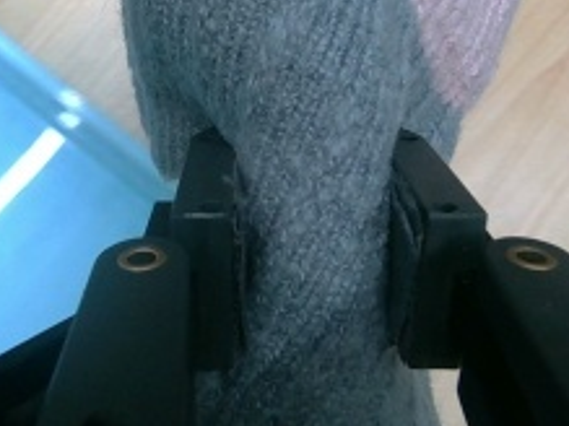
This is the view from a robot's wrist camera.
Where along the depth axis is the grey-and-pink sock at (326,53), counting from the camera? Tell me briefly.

Somewhere near 88 mm.

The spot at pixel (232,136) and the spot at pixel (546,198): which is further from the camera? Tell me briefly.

Probably the spot at pixel (546,198).

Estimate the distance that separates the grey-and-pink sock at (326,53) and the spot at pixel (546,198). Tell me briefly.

Close to 229 mm.

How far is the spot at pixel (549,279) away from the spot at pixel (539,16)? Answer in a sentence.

It comes to 265 mm.

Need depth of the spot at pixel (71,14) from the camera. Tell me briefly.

268 mm.

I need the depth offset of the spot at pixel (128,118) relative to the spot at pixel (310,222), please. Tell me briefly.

Around 177 mm deeper.

